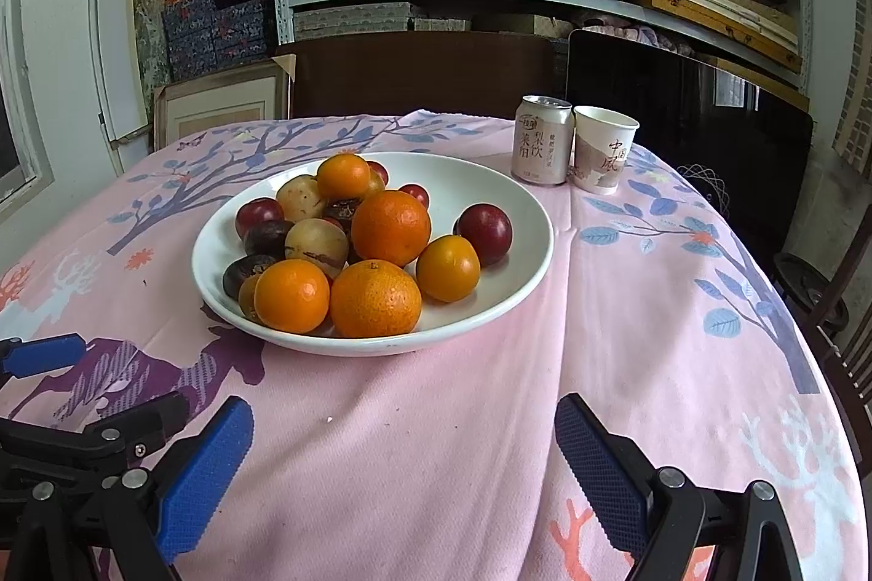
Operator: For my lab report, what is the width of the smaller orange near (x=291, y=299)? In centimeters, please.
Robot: 3.6 cm
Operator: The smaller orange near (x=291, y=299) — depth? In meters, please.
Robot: 0.168 m
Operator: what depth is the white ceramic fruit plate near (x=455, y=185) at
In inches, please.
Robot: 13.2 in
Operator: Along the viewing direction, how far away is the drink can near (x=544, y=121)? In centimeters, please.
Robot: 33.3 cm
